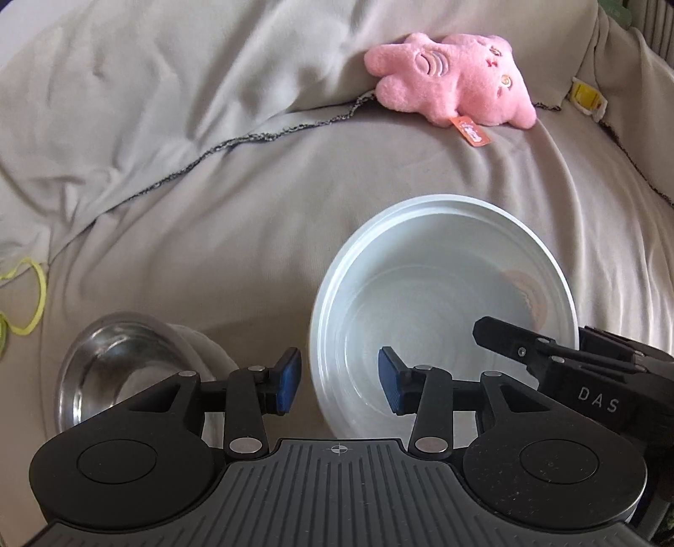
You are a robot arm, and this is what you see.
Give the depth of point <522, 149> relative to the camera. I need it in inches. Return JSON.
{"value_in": 13.4}
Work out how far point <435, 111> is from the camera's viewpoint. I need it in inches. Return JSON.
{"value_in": 13.4}
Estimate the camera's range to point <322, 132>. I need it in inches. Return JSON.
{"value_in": 14.2}
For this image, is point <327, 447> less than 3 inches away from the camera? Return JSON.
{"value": true}
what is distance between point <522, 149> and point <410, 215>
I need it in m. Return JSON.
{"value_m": 0.321}
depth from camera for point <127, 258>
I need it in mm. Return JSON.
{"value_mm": 299}
